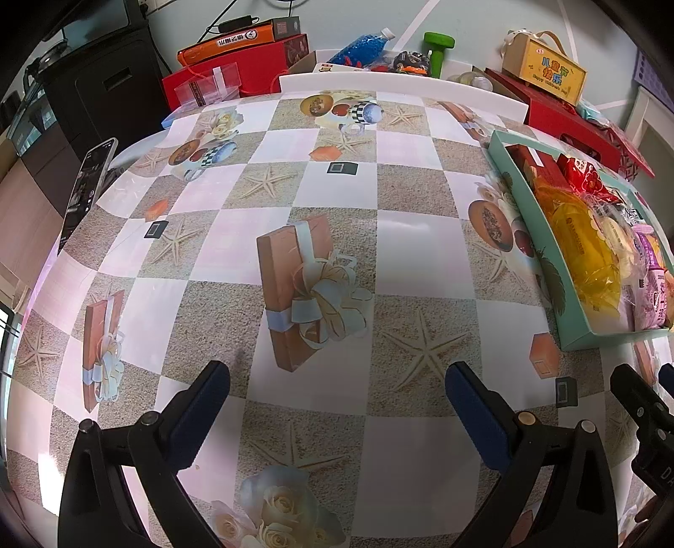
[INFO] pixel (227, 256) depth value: 16.5 cm.
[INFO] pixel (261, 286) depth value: 15.2 cm.
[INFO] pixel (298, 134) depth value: 24.0 cm.
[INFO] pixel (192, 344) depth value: 13.6 cm.
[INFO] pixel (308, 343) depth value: 13.4 cm.
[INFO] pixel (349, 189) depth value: 19.1 cm.
